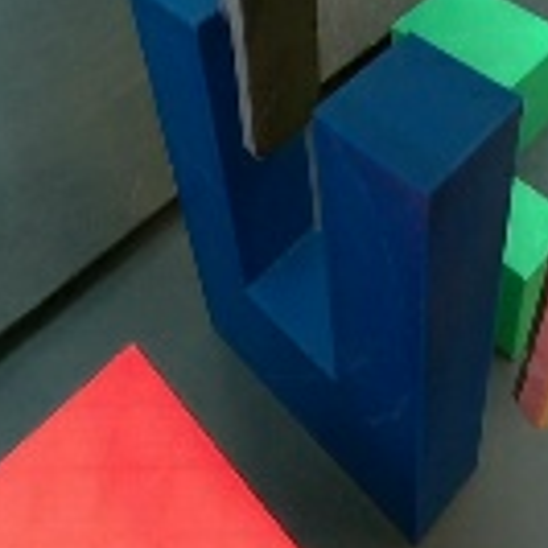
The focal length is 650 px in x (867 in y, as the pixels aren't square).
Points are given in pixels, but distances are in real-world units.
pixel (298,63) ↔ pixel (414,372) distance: 0.072 m.
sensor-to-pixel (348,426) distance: 0.182 m.
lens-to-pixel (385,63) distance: 0.137 m.
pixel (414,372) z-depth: 0.142 m.
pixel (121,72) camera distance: 0.268 m.
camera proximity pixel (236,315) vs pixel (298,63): Pixel (298,63).
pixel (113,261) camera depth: 0.270 m.
